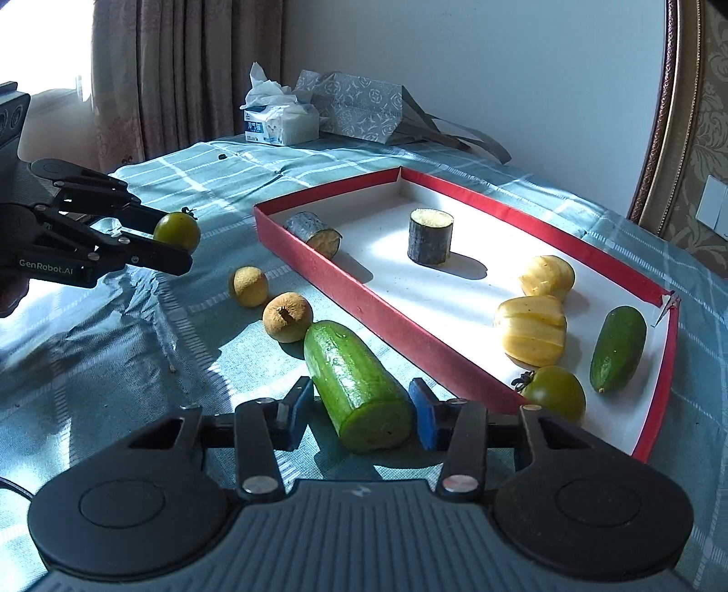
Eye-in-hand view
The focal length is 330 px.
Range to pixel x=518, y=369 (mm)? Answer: In camera coordinates, pixel x=518, y=369 has a depth of 181 millimeters.
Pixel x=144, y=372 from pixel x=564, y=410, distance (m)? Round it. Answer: The real-world distance between pixel x=144, y=372 and pixel x=564, y=410 is approximately 0.22 meters.
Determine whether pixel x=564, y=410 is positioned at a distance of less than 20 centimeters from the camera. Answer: Yes
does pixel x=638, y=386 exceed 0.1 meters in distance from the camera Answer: Yes
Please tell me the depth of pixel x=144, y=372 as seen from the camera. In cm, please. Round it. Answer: Pixel x=144, y=372 is at a depth of 17 centimeters.
